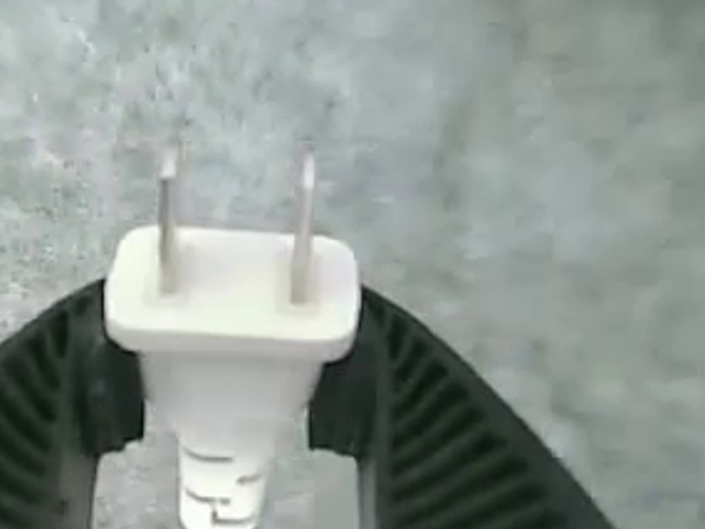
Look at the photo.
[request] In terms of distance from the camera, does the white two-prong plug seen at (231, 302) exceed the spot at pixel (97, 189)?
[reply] no
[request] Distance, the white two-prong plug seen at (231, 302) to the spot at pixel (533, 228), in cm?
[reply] The distance from the white two-prong plug seen at (231, 302) to the spot at pixel (533, 228) is 12.1 centimetres.
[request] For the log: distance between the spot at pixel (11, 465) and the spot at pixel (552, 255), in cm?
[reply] From the spot at pixel (11, 465) to the spot at pixel (552, 255) it is 15.1 centimetres.
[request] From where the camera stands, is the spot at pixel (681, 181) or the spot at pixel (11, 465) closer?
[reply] The spot at pixel (681, 181) and the spot at pixel (11, 465) differ in depth, and the closer of them is the spot at pixel (11, 465).
